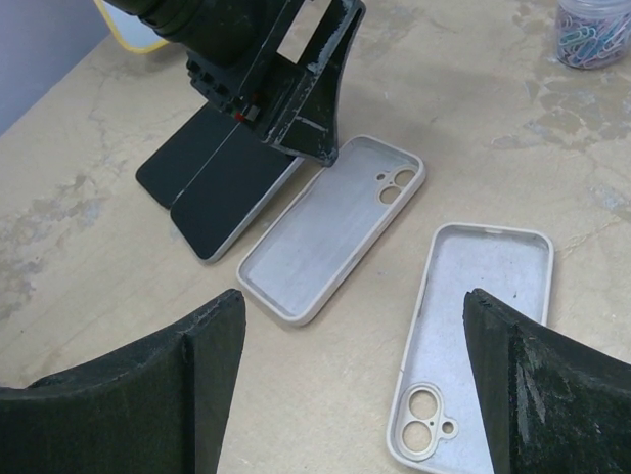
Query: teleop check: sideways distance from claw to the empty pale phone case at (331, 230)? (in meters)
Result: left by 0.018 m
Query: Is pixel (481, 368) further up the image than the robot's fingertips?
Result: no
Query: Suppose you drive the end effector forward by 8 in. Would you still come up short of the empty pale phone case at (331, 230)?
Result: no
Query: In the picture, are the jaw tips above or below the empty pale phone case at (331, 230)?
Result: below
